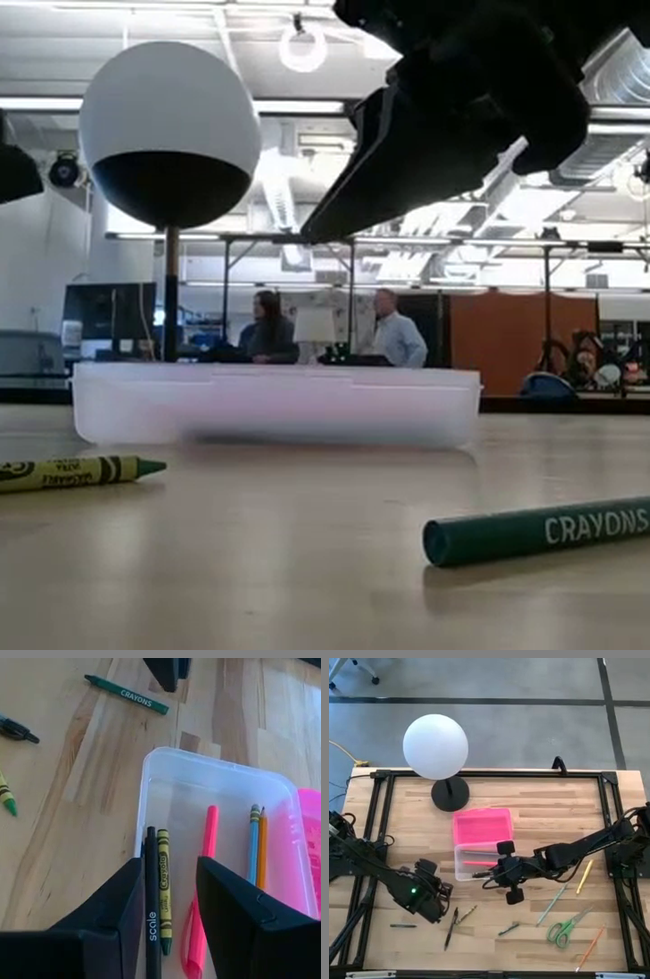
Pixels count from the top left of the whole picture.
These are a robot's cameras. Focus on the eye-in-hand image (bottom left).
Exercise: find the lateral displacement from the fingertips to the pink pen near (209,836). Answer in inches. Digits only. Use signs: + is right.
1.8

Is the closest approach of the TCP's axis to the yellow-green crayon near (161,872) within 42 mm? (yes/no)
No

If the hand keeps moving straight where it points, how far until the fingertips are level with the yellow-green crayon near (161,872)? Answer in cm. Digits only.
8.8

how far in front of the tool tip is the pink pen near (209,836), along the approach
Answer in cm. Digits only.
12.0

